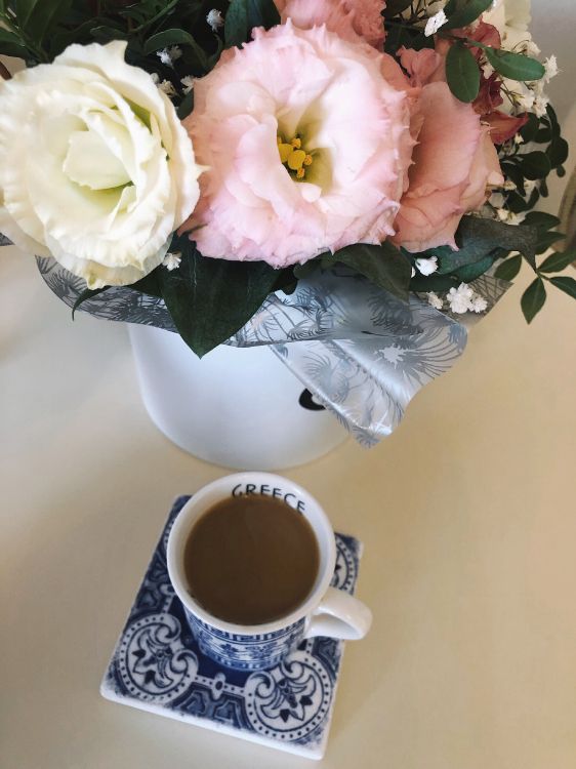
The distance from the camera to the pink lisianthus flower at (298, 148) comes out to 360 mm.
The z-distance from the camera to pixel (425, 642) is 485 mm.
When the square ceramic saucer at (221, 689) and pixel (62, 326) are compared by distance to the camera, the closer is the square ceramic saucer at (221, 689).
